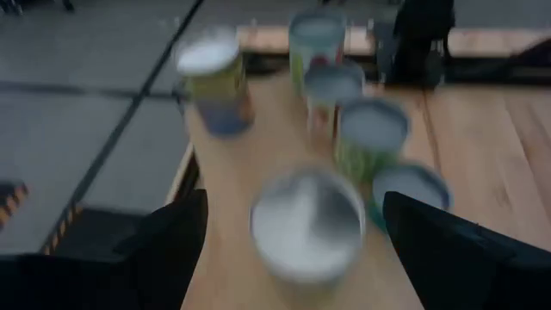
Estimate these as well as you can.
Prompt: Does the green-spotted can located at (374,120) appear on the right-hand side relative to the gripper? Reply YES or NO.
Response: YES.

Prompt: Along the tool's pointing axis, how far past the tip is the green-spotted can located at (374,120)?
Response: 15 centimetres.

